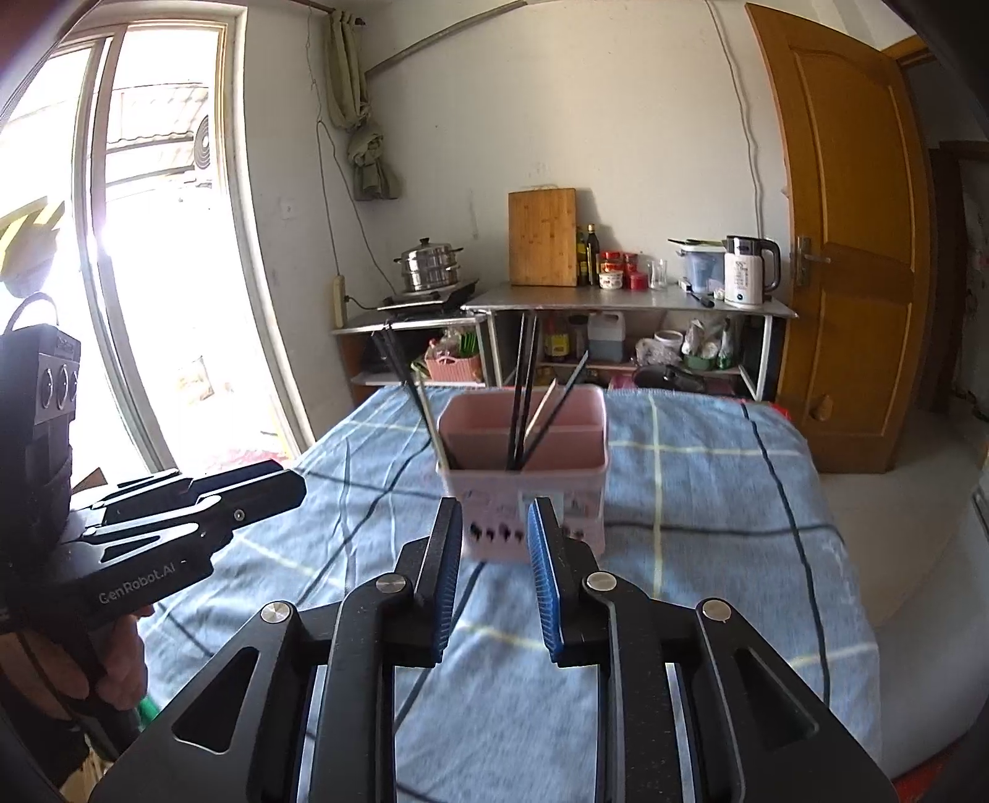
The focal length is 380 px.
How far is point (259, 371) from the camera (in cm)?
141.6
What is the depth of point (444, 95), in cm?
134.0
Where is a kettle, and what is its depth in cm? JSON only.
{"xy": [747, 288], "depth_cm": 97.3}
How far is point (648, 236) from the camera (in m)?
1.396
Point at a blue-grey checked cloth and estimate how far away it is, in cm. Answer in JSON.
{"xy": [716, 506], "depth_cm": 36.2}
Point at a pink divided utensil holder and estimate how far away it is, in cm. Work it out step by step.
Pixel: (486, 495)
Edge pixels: (442, 478), (607, 470)
Size in the image = √((607 - 442)² + (478 - 470)²) = 165 px
Actual size ≈ 13.8 cm
Depth = focal length · actual size / size in the image = 380 · 13.8 / 165 = 31.8 cm
